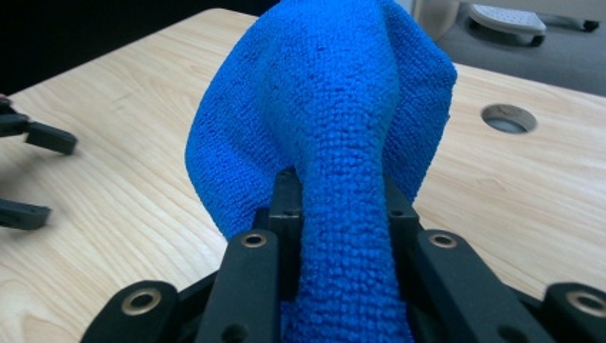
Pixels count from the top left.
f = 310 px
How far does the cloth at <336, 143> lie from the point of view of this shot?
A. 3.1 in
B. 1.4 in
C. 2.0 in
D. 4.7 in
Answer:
A
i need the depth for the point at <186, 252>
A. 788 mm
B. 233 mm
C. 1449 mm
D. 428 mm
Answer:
B
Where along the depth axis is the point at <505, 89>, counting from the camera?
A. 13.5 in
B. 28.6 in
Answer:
A
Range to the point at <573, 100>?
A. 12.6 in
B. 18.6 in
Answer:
A
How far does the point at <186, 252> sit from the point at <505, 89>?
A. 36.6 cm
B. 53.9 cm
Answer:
A
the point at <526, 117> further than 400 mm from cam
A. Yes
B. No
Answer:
B
